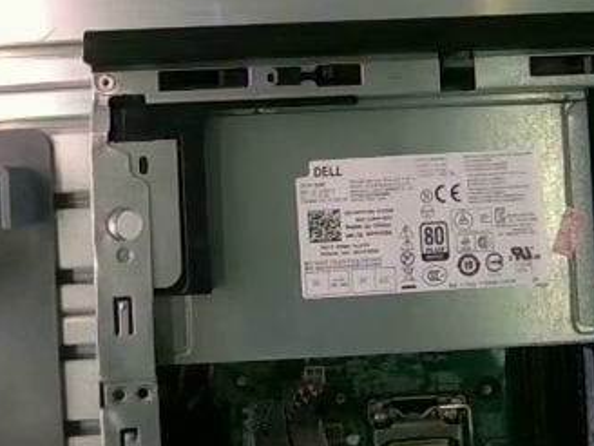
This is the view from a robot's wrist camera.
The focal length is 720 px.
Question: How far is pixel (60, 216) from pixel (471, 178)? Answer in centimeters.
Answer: About 22.8 centimetres

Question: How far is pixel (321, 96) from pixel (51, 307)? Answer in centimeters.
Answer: About 22.0 centimetres

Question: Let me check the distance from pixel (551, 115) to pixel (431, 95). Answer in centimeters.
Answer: About 3.9 centimetres

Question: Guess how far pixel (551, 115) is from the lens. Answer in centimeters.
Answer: About 22.8 centimetres

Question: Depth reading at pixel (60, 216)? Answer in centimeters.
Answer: About 36.9 centimetres

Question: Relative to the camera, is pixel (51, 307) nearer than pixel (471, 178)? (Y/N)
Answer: N

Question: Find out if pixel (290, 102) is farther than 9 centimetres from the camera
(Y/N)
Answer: Y

